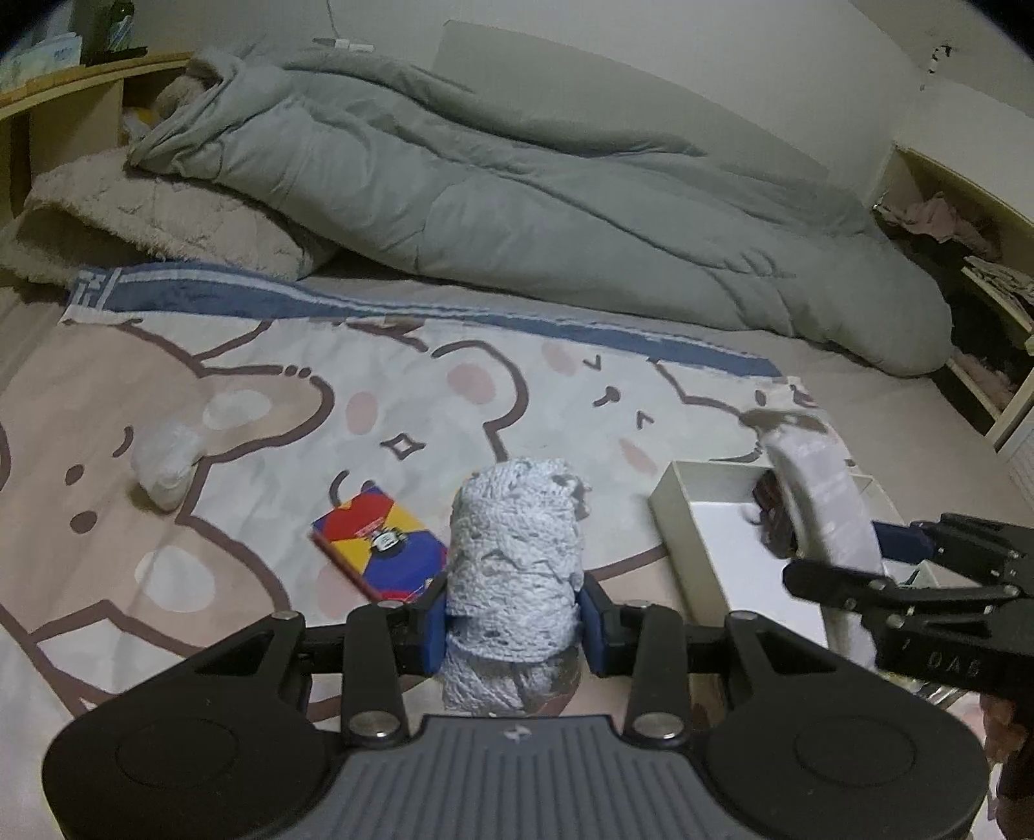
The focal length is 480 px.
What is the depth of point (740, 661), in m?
0.08
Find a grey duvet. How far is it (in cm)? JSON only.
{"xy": [517, 193], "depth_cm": 62.6}
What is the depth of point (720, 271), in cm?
71.1
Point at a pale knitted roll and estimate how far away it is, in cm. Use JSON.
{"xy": [517, 548], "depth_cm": 13.0}
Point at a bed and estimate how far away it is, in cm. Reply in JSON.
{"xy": [841, 387], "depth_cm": 75.6}
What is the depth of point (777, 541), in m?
0.40
